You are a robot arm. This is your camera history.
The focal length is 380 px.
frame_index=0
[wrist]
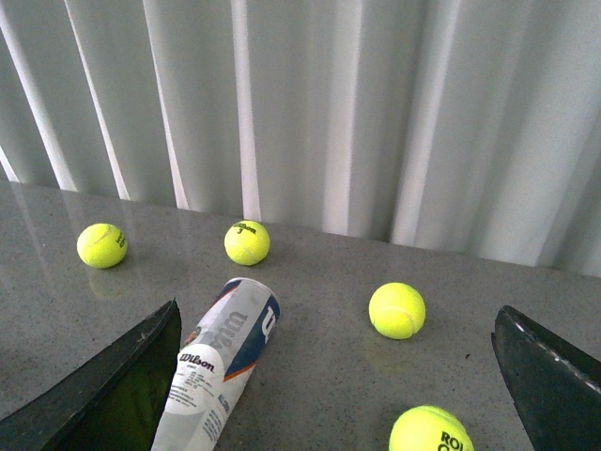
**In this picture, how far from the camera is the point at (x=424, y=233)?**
63.4 cm.

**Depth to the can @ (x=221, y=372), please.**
33.7 cm.

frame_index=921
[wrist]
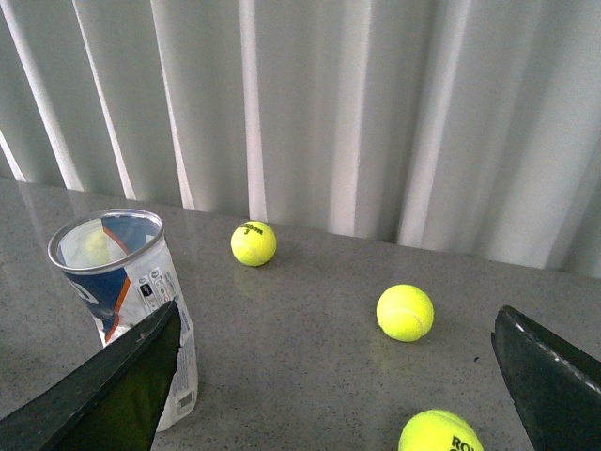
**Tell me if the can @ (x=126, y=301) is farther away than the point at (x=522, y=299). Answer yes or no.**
No.

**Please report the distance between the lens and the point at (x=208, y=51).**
57.7 cm.

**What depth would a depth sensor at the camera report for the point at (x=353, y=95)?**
54.3 cm.

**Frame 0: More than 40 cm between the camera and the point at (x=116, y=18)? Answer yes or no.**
Yes.

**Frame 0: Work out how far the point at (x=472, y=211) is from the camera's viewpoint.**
61.8 cm.

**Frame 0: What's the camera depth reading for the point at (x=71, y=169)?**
76.3 cm.

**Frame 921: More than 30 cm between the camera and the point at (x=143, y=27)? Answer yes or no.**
Yes.

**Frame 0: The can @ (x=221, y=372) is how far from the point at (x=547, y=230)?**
53.4 cm.

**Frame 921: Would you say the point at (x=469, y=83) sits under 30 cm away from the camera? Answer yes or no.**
No.

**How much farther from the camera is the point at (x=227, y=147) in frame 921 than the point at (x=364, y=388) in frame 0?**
27.2 cm.

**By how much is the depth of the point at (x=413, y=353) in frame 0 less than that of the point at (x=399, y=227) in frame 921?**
21.5 cm.

